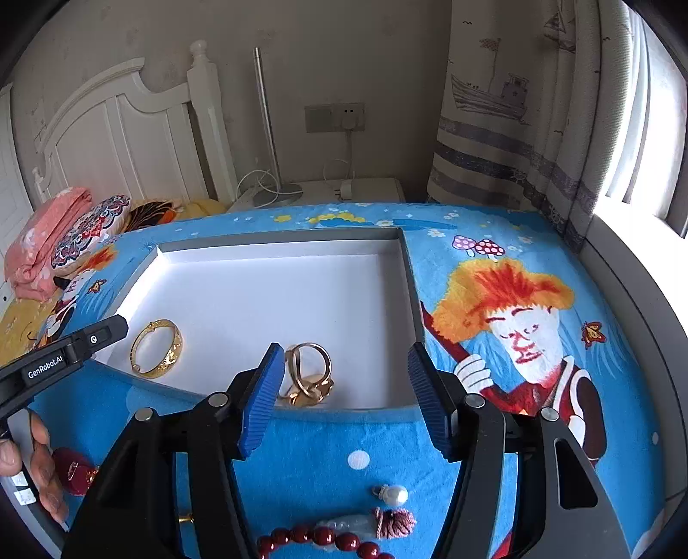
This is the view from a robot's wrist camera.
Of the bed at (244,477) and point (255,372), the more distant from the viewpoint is the bed at (244,477).
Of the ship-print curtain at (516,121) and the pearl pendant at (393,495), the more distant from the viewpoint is the ship-print curtain.
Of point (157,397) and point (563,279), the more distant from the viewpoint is point (563,279).
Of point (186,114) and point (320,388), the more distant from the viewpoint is point (186,114).
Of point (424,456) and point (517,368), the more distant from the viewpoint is point (517,368).
